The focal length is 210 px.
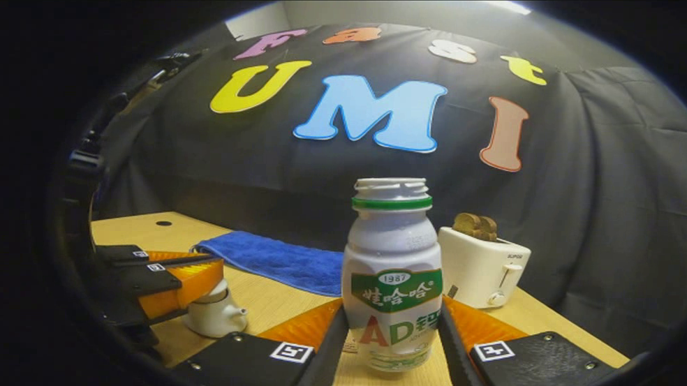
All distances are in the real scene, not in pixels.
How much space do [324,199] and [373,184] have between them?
427 mm

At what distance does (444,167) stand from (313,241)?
15.52 inches

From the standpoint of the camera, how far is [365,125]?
1.621 feet

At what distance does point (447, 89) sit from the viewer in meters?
0.453

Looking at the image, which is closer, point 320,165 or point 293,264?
point 293,264

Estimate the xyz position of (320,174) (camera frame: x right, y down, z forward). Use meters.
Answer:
(-0.057, -0.054, 0.520)

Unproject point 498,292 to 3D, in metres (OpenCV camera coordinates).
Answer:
(0.270, 0.187, 0.253)

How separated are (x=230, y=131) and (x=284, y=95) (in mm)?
211

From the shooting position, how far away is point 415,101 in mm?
471

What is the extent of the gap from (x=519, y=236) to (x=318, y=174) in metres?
0.596

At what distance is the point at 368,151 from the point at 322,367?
488mm

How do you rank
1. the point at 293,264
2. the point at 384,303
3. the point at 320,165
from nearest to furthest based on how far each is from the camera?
the point at 384,303 < the point at 293,264 < the point at 320,165

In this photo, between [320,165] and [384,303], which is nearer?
[384,303]

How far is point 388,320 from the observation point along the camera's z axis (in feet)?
0.291

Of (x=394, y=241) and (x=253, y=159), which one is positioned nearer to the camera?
(x=394, y=241)

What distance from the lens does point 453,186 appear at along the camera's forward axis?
1.562ft

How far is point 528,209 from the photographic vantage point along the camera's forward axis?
1.402 ft

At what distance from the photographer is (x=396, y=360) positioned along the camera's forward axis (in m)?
0.091

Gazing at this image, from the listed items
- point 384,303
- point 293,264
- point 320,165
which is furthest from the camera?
point 320,165

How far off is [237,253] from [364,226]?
1.200 feet

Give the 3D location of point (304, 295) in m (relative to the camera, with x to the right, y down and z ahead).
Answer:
(-0.066, 0.174, 0.286)

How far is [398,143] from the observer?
0.486m

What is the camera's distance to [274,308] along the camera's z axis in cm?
23.2
